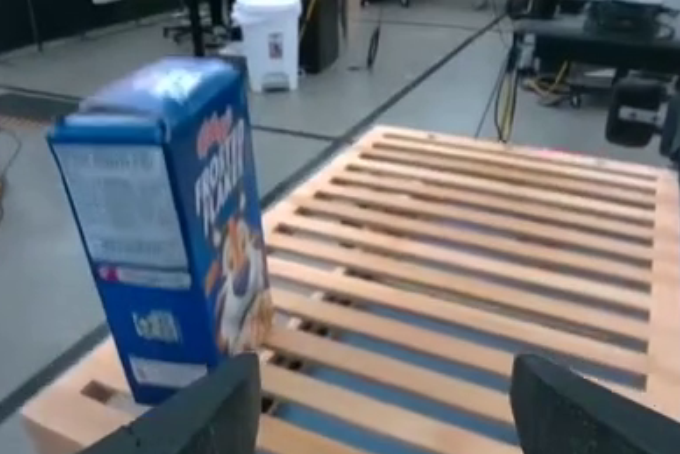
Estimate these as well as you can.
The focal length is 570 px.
- the blue cereal box at (153, 144) lateral side vs the fingertips: Left
- the blue cereal box at (153, 144) along-axis distance ahead of gripper: 7.3 cm
- Cam view up-or-down from the gripper's centerline for the blue cereal box at (153, 144): Up
